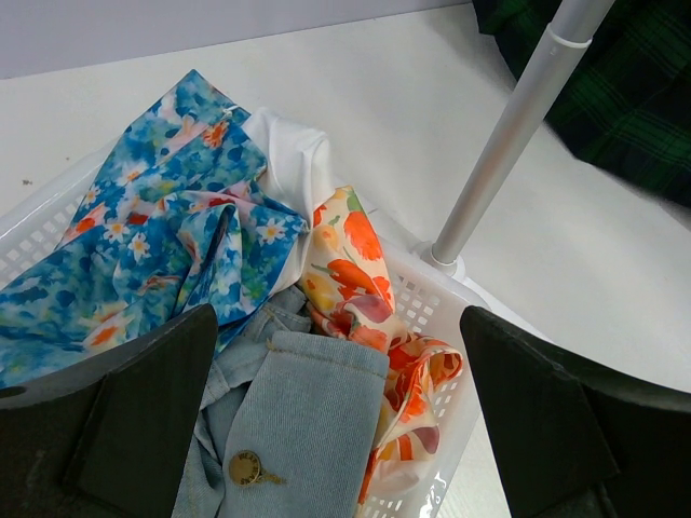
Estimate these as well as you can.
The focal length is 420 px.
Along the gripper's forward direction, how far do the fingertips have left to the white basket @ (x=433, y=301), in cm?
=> 9.9 centimeters
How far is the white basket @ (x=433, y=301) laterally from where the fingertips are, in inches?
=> Right 2.6 inches
